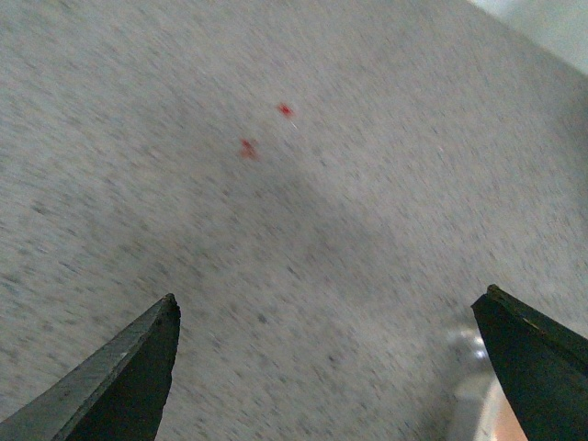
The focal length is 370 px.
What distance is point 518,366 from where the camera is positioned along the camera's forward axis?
0.270ft

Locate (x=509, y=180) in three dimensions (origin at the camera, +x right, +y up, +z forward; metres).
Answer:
(0.177, 0.037, 0.298)

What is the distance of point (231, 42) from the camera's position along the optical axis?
29.0 cm

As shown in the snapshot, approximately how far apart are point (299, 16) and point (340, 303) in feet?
0.866

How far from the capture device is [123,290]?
18.5 cm

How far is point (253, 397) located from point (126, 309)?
0.076 metres

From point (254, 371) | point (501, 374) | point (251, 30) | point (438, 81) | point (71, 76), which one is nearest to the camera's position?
point (501, 374)

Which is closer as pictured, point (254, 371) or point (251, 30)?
point (254, 371)

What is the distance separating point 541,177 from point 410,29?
19.2 centimetres

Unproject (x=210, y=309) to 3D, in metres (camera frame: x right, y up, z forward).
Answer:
(-0.043, -0.044, 0.192)

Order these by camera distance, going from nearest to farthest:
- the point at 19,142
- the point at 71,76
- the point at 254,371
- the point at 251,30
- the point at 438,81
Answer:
the point at 254,371 → the point at 19,142 → the point at 71,76 → the point at 251,30 → the point at 438,81

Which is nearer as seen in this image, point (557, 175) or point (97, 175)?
point (97, 175)

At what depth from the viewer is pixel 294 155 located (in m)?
0.253

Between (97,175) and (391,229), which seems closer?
(97,175)

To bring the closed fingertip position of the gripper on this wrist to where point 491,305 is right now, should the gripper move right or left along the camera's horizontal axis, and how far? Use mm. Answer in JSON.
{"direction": "right", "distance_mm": 41}

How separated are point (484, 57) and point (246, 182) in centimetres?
31.1

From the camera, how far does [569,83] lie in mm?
399

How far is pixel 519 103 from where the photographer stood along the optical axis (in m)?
0.356

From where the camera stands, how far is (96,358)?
0.072m

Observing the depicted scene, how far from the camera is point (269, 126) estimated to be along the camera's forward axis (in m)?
0.260

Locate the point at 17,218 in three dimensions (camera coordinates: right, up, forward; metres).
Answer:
(-0.144, 0.004, 0.189)

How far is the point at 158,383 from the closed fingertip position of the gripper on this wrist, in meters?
0.046

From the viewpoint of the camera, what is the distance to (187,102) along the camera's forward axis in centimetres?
25.2

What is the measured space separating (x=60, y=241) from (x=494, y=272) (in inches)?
10.54

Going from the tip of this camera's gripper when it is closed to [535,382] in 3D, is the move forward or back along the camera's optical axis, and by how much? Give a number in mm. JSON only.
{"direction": "back", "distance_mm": 24}

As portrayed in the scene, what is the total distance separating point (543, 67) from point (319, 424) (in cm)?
43.8

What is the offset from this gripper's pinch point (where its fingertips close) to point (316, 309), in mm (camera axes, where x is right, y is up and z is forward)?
(4, -26, 105)
